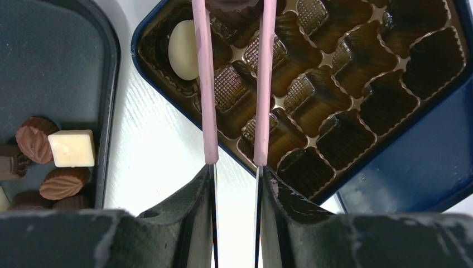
Operator: Would you need to subtract from the black tray located at column 59, row 47's x-coordinate to reach the centre's x?
Robot: no
Operator: If I nudge the chocolate located at column 38, row 128 horizontally to decrease its separation from the gripper, does it move left or right?
Robot: right
Operator: Dragging the chocolate located at column 38, row 128 to the left in the image: away from the centre or toward the centre?
Robot: away from the centre
Operator: Relative to the black tray located at column 59, row 47, is steering to the right a move away from or toward it?
Robot: away from
